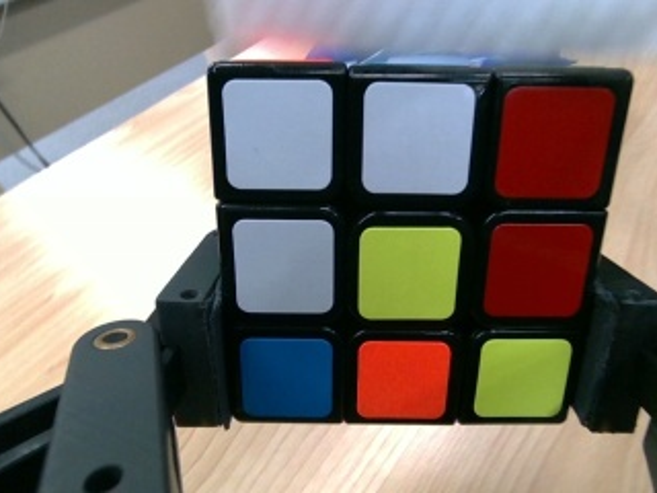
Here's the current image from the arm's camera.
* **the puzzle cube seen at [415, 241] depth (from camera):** 2.9 inches
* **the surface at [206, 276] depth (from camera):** 3.3 inches
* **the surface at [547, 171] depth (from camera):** 2.8 inches
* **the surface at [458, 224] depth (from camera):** 2.9 inches
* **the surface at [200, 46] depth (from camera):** 64.2 inches
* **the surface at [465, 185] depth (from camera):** 2.8 inches
